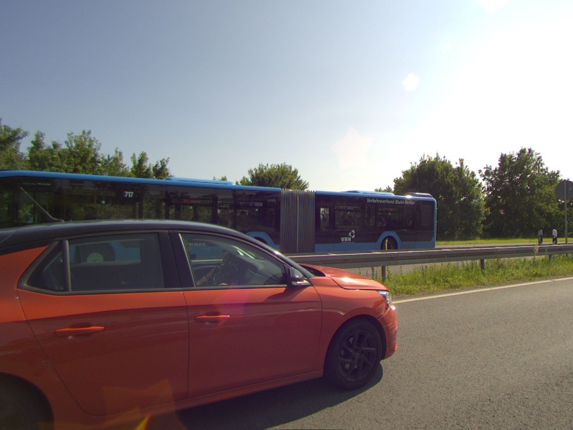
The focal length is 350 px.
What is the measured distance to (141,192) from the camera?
11785 mm

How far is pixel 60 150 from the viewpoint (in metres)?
24.4

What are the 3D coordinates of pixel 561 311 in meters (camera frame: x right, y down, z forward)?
(4.68, 1.57, 5.71)

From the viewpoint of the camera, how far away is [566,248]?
12.2 m

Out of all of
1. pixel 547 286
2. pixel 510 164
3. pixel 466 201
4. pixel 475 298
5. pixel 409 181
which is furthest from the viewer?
pixel 510 164

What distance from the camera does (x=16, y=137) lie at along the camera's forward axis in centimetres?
2114

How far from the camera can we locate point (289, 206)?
14.1 metres

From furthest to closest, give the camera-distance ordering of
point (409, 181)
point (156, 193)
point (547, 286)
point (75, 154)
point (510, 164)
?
point (510, 164), point (409, 181), point (75, 154), point (156, 193), point (547, 286)

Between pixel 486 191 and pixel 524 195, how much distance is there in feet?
18.2

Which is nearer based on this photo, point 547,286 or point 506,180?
point 547,286

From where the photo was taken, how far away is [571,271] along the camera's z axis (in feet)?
35.8

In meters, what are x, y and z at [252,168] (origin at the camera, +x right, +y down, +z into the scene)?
(-3.71, -4.96, 39.55)

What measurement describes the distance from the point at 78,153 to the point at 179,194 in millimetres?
15689

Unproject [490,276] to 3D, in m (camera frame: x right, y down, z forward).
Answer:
(5.51, 1.59, 9.19)

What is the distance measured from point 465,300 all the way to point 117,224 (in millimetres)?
9945

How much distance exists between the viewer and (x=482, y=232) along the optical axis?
4247 centimetres

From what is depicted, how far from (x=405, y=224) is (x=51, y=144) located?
2085 cm

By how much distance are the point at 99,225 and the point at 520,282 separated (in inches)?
472

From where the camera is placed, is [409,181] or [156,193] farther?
[409,181]

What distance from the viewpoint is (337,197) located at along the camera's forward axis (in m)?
15.1

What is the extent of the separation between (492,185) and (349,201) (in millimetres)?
44187

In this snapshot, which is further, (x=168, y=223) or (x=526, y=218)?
(x=526, y=218)

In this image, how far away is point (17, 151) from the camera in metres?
22.4
